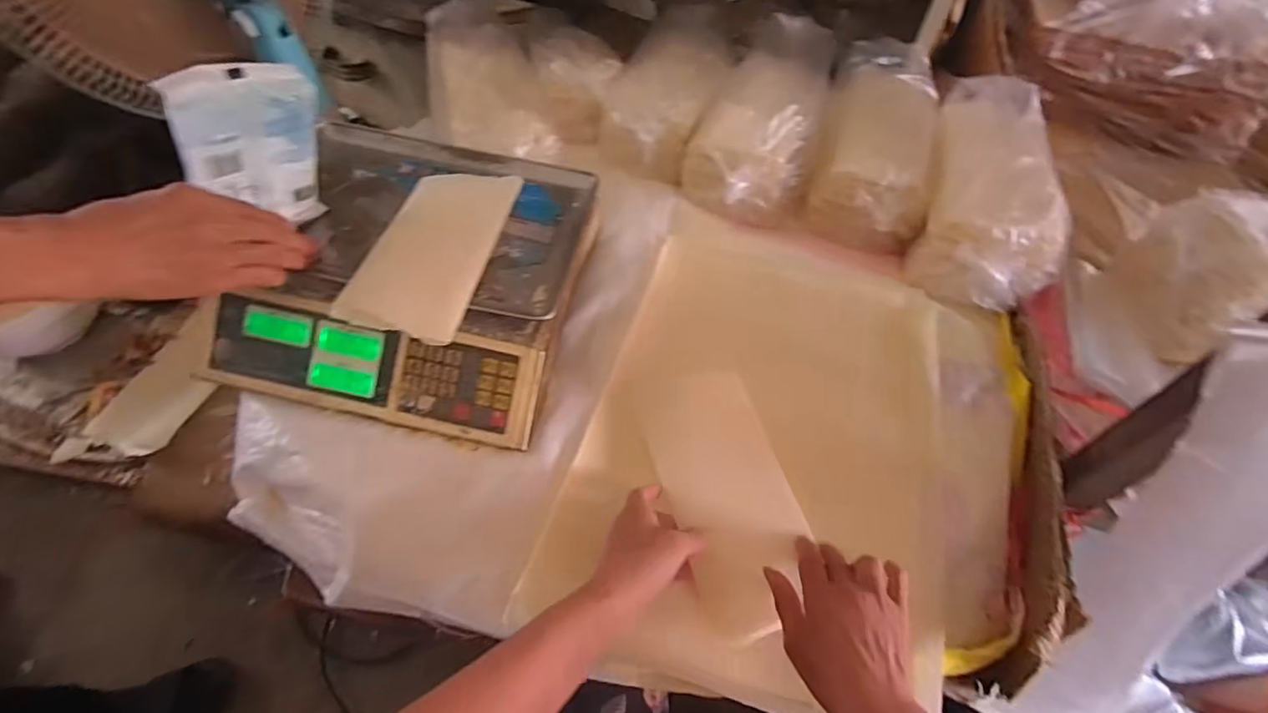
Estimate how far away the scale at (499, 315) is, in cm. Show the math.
Opposite edges: (206, 302), (544, 378)
Actual span ≈ 36.3 cm
Span in pixels = √((544 - 206)² + (378 - 302)²) = 346 px
Focal length ≈ 560 px
Distance from the camera = focal length × actual span / span in pixels = 560 × 36.3 / 346 = 58.8 cm
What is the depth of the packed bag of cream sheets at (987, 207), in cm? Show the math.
Opposite edges: (1019, 77), (966, 306)
Actual span ≈ 29.2 cm
Span in pixels = √((1019 - 966)² + (306 - 77)²) = 235 px
Distance from the camera = focal length × actual span / span in pixels = 560 × 29.2 / 235 = 69.6 cm
